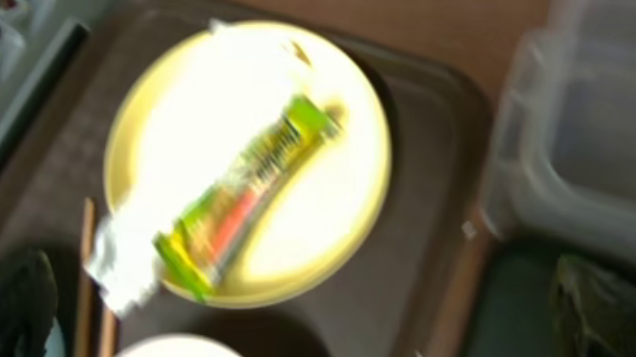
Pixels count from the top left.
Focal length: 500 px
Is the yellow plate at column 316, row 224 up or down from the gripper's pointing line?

down

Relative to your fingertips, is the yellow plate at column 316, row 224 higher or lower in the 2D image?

higher

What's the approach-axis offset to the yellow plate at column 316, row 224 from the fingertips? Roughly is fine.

roughly 0.18 m

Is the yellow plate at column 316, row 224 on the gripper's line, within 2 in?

no

